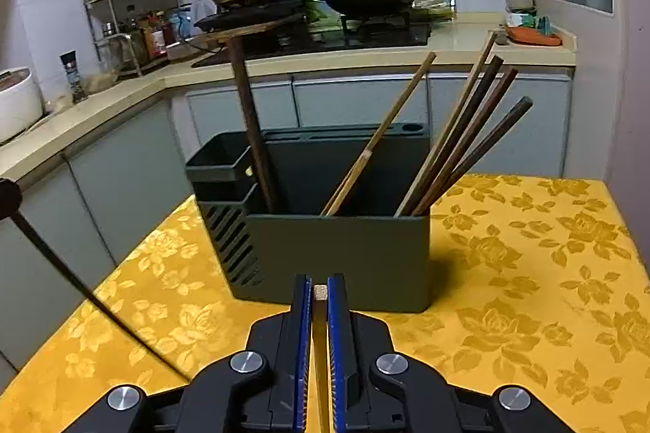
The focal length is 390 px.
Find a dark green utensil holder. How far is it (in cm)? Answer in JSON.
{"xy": [380, 252], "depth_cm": 32.7}
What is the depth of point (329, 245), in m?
0.336
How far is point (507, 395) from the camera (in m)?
0.065
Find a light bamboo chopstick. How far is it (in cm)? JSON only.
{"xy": [345, 186], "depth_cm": 29.1}
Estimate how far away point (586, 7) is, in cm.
66.4
